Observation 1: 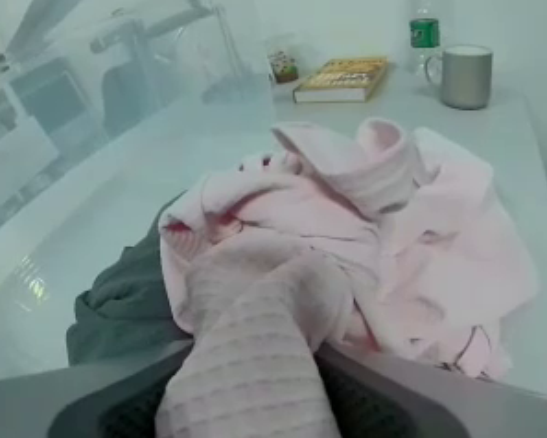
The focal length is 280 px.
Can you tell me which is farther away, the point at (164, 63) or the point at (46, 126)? the point at (164, 63)
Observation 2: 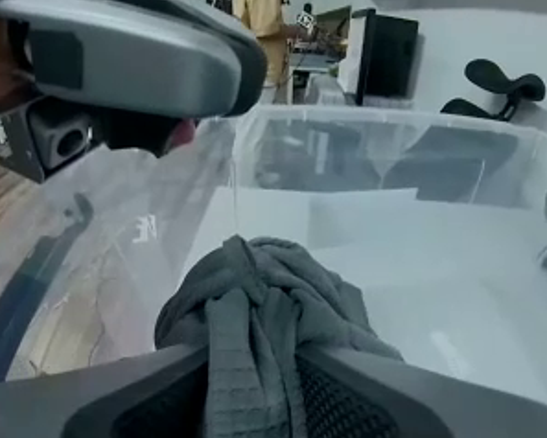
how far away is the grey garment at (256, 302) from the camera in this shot approximately 10.5 centimetres
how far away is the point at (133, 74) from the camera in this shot approximately 7.1 centimetres
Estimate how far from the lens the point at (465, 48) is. approximately 101.7 centimetres
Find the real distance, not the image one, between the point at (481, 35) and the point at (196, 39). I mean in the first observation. approximately 61.4 centimetres
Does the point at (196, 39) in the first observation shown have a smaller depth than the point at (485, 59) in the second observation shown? yes
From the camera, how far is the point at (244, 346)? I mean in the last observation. approximately 9.5 centimetres
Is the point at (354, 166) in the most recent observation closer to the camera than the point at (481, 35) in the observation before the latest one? yes
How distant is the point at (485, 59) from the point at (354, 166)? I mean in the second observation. approximately 99.0 centimetres
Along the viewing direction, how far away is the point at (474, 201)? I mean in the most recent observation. approximately 38.6 centimetres
